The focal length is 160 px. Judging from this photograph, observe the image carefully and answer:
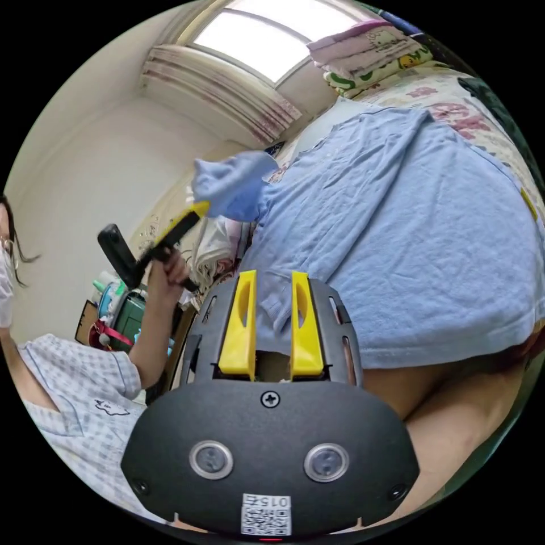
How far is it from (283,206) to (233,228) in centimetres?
21.4

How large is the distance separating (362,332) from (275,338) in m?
0.13

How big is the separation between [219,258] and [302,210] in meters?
0.31

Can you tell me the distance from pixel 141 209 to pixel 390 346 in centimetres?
170.6

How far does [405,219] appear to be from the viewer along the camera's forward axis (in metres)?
0.14

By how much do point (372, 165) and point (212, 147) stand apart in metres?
2.18

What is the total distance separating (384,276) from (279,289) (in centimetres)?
15.2

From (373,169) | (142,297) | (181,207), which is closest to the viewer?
(373,169)

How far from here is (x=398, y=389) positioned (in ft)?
0.31

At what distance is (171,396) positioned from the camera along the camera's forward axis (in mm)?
41

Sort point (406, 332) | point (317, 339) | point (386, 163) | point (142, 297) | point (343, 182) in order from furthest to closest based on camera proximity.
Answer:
point (142, 297), point (343, 182), point (386, 163), point (406, 332), point (317, 339)

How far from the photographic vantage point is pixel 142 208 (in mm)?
1059

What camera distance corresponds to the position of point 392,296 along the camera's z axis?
127mm

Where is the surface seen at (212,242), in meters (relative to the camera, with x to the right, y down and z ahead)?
(-0.198, -0.110, 0.491)

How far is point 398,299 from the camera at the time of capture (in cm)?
12.0

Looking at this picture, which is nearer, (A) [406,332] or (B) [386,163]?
(A) [406,332]

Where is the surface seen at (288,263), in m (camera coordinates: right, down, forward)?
(0.025, -0.022, 0.271)

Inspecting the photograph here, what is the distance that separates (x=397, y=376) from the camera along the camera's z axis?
0.10 metres

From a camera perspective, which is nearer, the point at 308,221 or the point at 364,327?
the point at 364,327

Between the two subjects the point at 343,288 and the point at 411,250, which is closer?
the point at 411,250

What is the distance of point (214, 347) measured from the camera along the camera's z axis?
0.214 ft

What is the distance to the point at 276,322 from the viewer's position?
0.735 ft

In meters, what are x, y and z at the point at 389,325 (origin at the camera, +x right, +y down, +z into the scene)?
(0.104, 0.044, 0.117)
